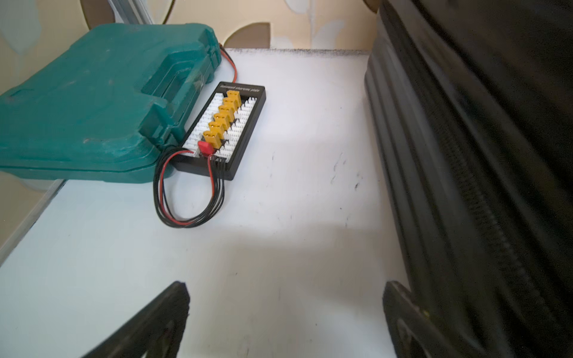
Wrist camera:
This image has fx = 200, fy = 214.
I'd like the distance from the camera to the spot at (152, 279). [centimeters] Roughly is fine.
around 16 cm
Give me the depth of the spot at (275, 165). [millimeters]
around 223 mm
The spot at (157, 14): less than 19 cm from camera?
nope
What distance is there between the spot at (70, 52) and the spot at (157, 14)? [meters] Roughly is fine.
around 0.18 m
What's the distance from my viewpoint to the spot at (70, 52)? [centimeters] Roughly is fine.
around 26 cm
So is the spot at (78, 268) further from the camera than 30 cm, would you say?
nope
